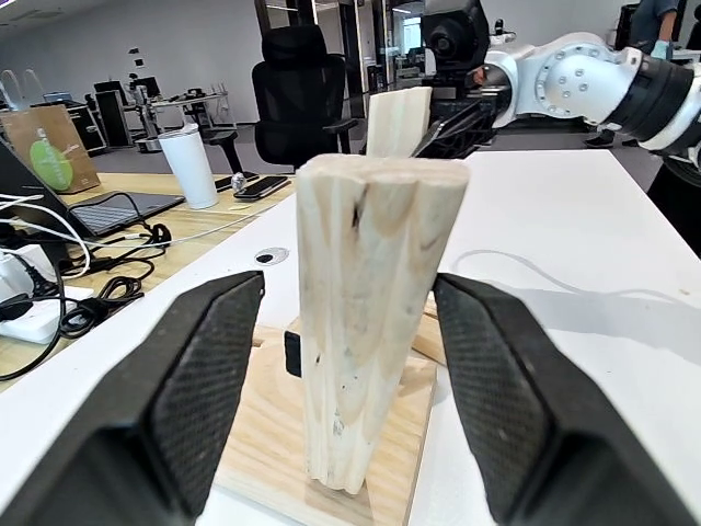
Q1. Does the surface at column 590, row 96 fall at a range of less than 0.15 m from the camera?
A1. nope

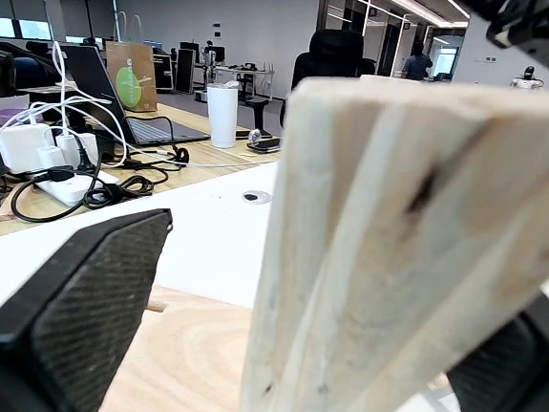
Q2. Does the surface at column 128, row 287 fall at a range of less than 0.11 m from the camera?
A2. yep

